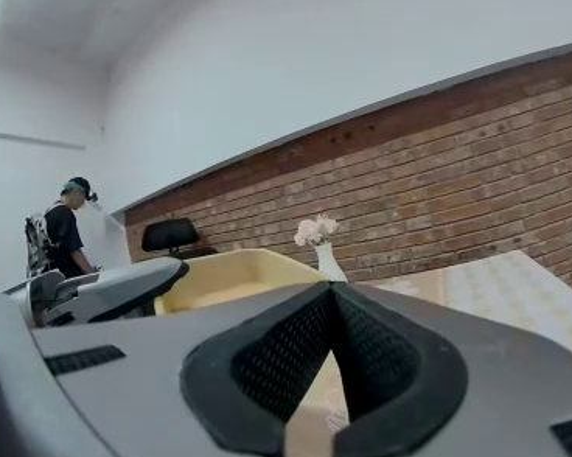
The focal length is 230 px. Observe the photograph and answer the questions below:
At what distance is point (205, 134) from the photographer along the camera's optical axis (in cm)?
134.0

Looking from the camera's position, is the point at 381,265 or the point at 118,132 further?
the point at 118,132

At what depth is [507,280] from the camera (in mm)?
478

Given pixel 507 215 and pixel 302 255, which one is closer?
pixel 507 215

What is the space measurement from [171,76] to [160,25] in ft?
2.599

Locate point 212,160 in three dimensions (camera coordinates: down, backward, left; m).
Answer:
(-0.377, -1.332, 0.439)

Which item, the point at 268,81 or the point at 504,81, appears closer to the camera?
the point at 504,81

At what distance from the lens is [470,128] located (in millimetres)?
724

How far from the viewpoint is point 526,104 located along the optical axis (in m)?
0.566

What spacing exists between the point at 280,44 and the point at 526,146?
1.282m

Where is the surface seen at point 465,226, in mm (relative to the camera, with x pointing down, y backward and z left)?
(27, -812, -731)

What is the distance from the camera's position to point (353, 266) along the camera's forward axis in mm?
1112

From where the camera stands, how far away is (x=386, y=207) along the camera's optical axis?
98.3cm

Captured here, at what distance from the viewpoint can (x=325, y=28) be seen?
2.764 feet

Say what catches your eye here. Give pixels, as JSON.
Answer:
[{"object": "container", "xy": [219, 271]}]

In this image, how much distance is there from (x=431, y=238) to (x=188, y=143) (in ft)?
4.885

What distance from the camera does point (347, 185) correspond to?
106.6 cm

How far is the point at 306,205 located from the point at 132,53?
2.583 meters
